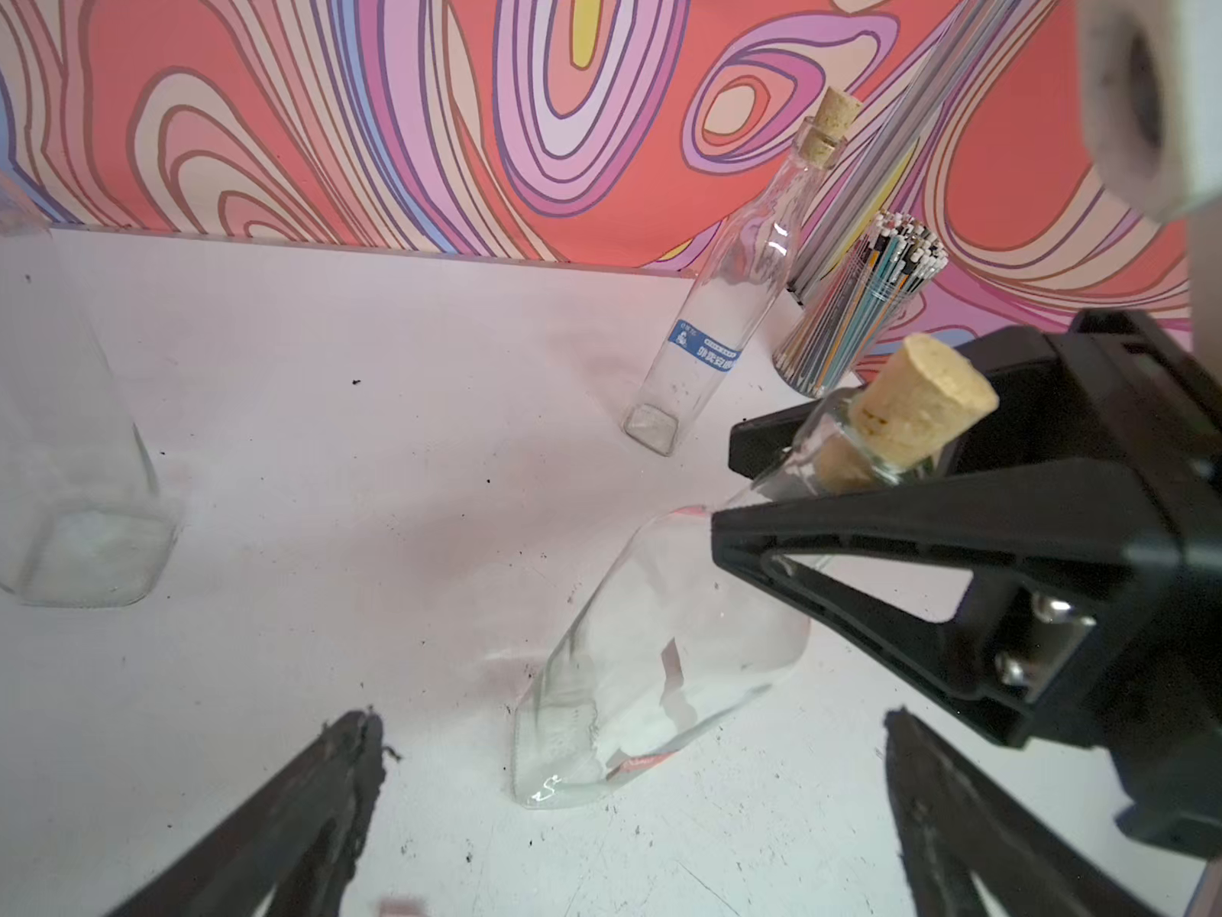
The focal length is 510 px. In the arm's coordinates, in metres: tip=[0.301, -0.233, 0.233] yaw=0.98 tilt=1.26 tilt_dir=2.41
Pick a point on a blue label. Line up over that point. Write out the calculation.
Blue label: at (706, 346)
Going straight down, the gripper lands at: (445, 880)
Error right in the picture ~ 0.105 m
Error up in the picture ~ 0.285 m
Picture right, in the arm's axes = (cos(yaw), sin(yaw)) = (cos(0.98), sin(0.98)) = (0.557, 0.830)
Picture up, in the arm's axes = (-sin(yaw), cos(yaw)) = (-0.830, 0.557)
Move = error right * picture right + error up * picture up = 0.105 * (0.557, 0.830) + 0.285 * (-0.830, 0.557) = (-0.178, 0.246) m
Goal = tip + move = (0.301, -0.233) + (-0.178, 0.246) = (0.123, 0.013) m
Distance to move = sqrt((-0.178)**2 + 0.246**2) = 0.304 m
Lined up to begin with (within 0.02 m)? 0.304 >= 0.02, so no
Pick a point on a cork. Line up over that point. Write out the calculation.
Cork: at (919, 413)
Going straight down, the gripper lands at: (445, 880)
Error right in the picture ~ 0.049 m
Error up in the picture ~ 0.054 m
Picture right, in the arm's axes = (cos(yaw), sin(yaw)) = (cos(0.98), sin(0.98)) = (0.557, 0.830)
Picture up, in the arm's axes = (-sin(yaw), cos(yaw)) = (-0.830, 0.557)
Move = error right * picture right + error up * picture up = 0.049 * (0.557, 0.830) + 0.054 * (-0.830, 0.557) = (-0.018, 0.071) m
Goal = tip + move = (0.301, -0.233) + (-0.018, 0.071) = (0.283, -0.162) m
Distance to move = sqrt((-0.018)**2 + 0.071**2) = 0.073 m
Lined up to begin with (within 0.02 m)? 0.073 >= 0.02, so no
